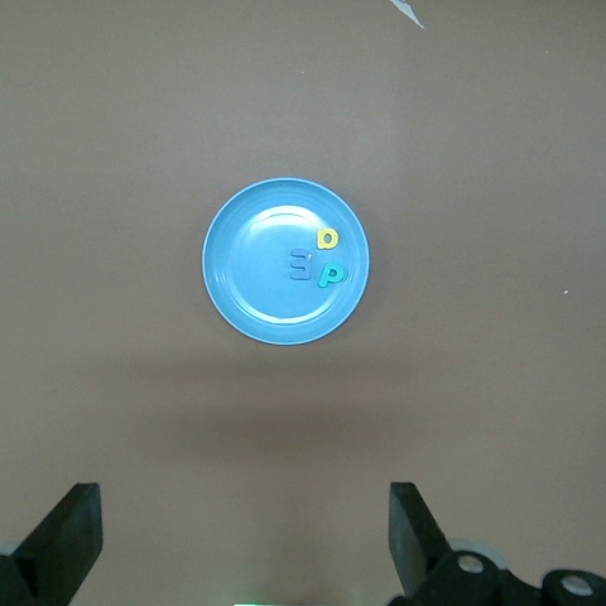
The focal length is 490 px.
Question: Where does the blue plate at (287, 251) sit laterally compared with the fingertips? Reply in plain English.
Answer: Just about 2.1 centimetres to the right.

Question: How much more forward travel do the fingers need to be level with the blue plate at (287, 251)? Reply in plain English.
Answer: Around 43.9 centimetres to go.

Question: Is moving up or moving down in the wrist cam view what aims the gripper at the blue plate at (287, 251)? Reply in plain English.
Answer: Up, in its own frame.

